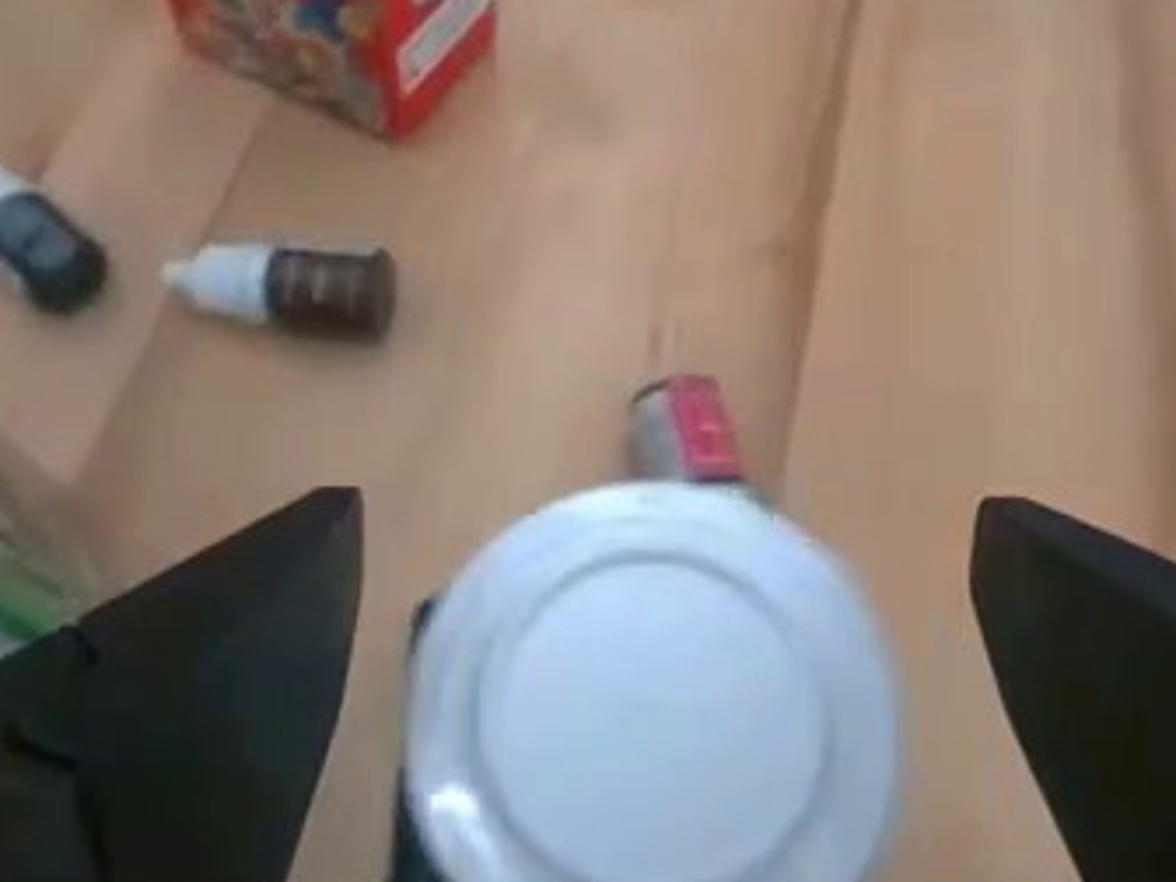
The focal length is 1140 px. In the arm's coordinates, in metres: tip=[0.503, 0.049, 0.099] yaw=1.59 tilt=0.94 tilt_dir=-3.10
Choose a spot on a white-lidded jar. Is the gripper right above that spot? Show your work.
White-lidded jar: pixel (649, 719)
Where the gripper would land: (692, 536)
Offset right in the picture: about -0.004 m
Offset up in the picture: about -0.018 m
Picture right, in the arm's axes = (cos(yaw), sin(yaw)) = (cos(1.59), sin(1.59)) = (-0.019, 1.000)
Picture up, in the arm's axes = (-sin(yaw), cos(yaw)) = (-1.000, -0.019)
Move = offset right * picture right + offset up * picture up = -0.004 * (-0.019, 1.000) + (-0.018) * (-1.000, -0.019) = (0.018, -0.004) m
Target = tip + move = (0.503, 0.049) + (0.018, -0.004) = (0.521, 0.045) m
Length of the move = sqrt(0.018^2 + (-0.004)^2) = 0.018 m
Lined up (within 0.02 m)? 0.018 < 0.02, so yes
